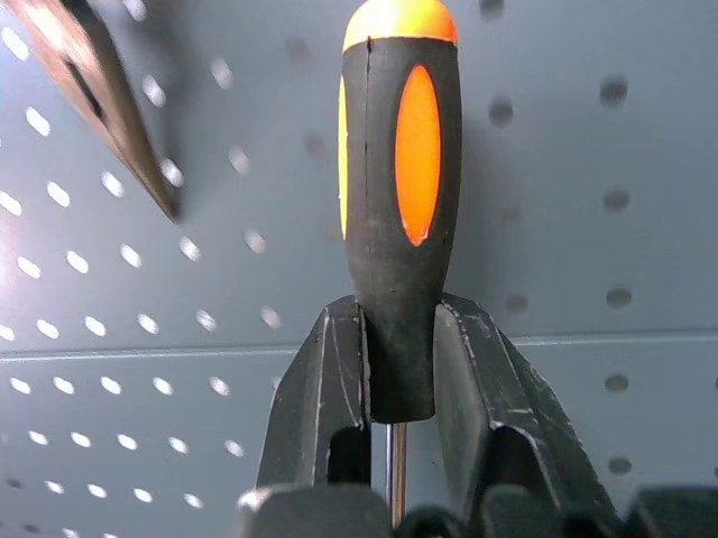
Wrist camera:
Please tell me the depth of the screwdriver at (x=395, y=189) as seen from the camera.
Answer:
7.8 cm
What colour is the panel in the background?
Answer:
The panel in the background is grey.
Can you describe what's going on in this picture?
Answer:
A gripper with two dark jaws is holding a screwdriver by its black and orange handle. Behind it is a grey panel dotted with rows of holes, and a pointed brown object sticks in from the upper left.
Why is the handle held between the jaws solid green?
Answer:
It isn't green; it's black and orange.
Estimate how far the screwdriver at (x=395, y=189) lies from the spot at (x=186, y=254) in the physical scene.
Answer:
8.4 cm
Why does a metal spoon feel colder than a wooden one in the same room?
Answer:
Metal conducts heat away from your hand faster than wood does.
